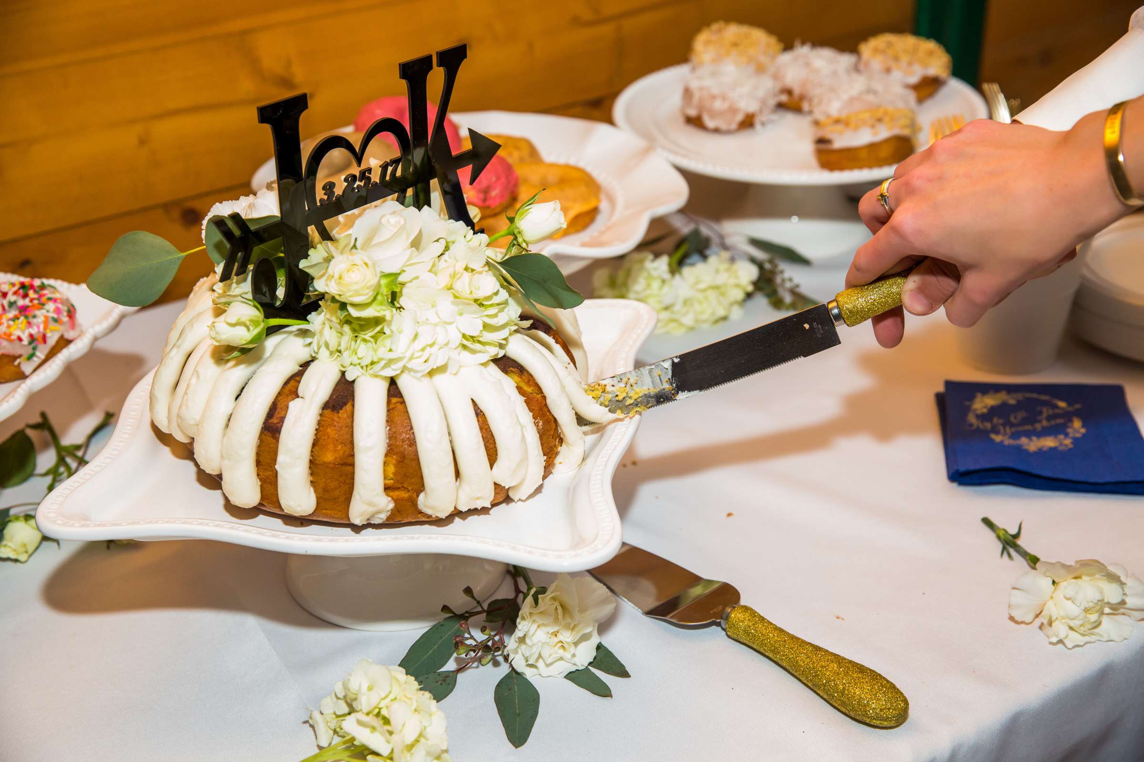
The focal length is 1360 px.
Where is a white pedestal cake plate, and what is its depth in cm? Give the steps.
Position in the image: (366, 556)
Edges: (46, 533), (609, 496)
Size in pixels = √((609 - 46)² + (533 - 496)²) = 564 px
Real size ≈ 30.4 cm
Distance = focal length × real size / size in pixels = 1360 × 30.4 / 564 = 73.3 cm
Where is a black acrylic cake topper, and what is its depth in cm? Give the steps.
Position in the image: (357, 186)
Edges: (220, 278), (467, 54)
Size in pixels = √((467 - 220)² + (278 - 54)²) = 333 px
Real size ≈ 17.2 cm
Distance = focal length × real size / size in pixels = 1360 × 17.2 / 333 = 70.2 cm
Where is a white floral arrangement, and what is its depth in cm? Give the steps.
Position in the image: (401, 290)
Edges: (215, 318), (555, 273)
Size in pixels = √((555 - 215)² + (318 - 273)²) = 343 px
Real size ≈ 17.5 cm
Distance = focal length × real size / size in pixels = 1360 × 17.5 / 343 = 69.4 cm
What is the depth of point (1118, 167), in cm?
68.4
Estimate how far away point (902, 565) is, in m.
0.822
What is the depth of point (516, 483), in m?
0.718
